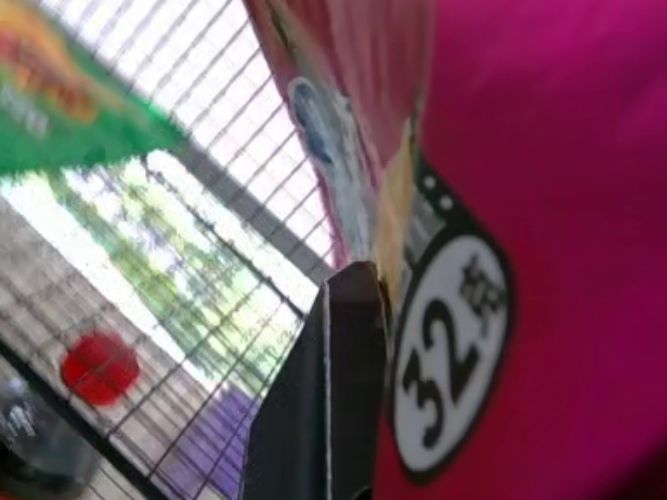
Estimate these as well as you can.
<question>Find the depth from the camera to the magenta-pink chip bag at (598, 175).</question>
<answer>It's roughly 5.1cm from the lens.</answer>
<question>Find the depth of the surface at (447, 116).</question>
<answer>It's roughly 6.3cm from the lens.</answer>
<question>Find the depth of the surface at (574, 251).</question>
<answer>It's roughly 5.0cm from the lens.</answer>
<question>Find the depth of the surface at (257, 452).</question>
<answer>It's roughly 7.3cm from the lens.</answer>
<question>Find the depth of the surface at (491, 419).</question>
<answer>It's roughly 5.1cm from the lens.</answer>
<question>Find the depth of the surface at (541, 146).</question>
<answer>It's roughly 5.4cm from the lens.</answer>
